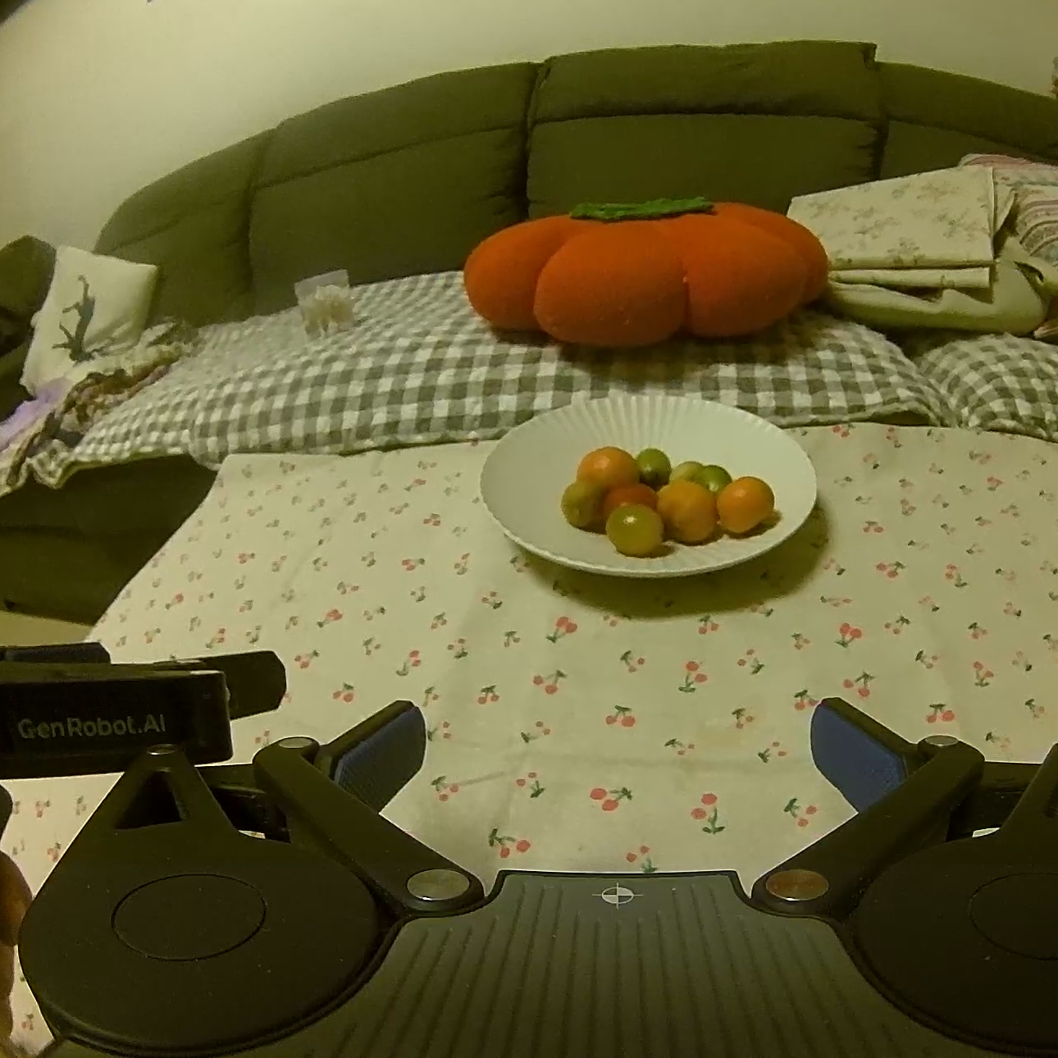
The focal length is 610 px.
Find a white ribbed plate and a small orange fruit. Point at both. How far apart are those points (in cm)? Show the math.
White ribbed plate: pixel (529, 467), depth ≈ 39.8 cm
Small orange fruit: pixel (743, 504), depth ≈ 32.6 cm
Gap across the image ≈ 13.0 cm
Depth gap = 39.8 − 32.6 = 7.2 cm
Total distance = √(gap across the image² + depth gap²) = √(13.0² + 7.2²) = 14.9 cm
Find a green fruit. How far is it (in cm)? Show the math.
Position in the image: (634, 526)
Opposite edges: (605, 530), (663, 530)
Size in the image = 663 − 605 = 58 px
True size ≈ 3.1 cm
Distance from the camera = focal length × true size ÷ size in the image = 610 × 3.1 ÷ 58 = 32.6 cm
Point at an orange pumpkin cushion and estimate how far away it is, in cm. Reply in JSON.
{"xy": [643, 275], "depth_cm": 44.5}
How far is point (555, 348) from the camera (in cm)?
51.3
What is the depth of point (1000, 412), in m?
0.436
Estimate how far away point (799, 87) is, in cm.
71.9
